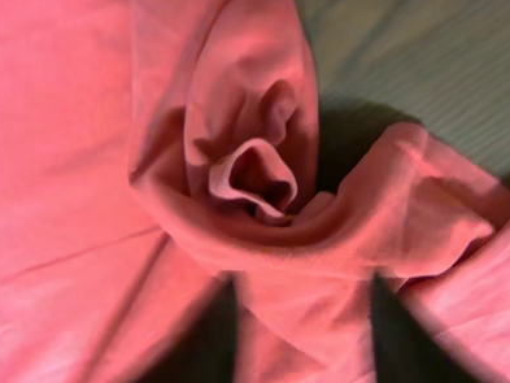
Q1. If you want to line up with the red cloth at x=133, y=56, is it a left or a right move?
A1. Left

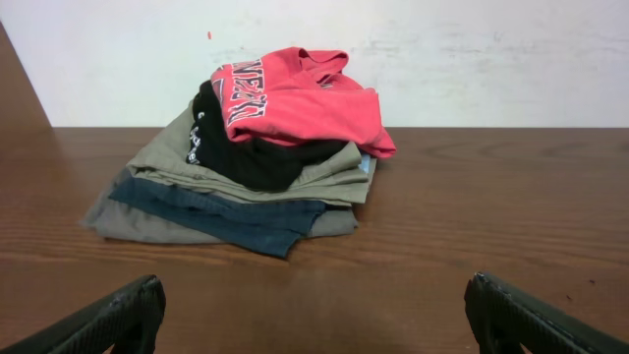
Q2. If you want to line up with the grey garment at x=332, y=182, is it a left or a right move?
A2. Right

